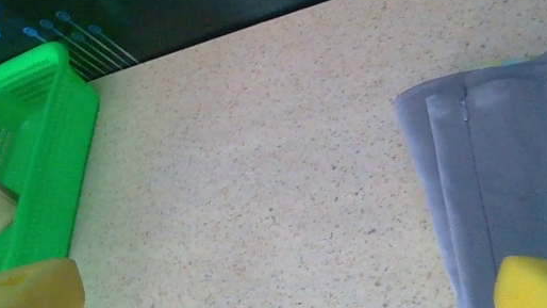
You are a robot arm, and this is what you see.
tool tip to the cloth @ (515, 144) along axis (millimetres):
175
sideways move to the cloth @ (515, 144) (millimetres):
right: 155
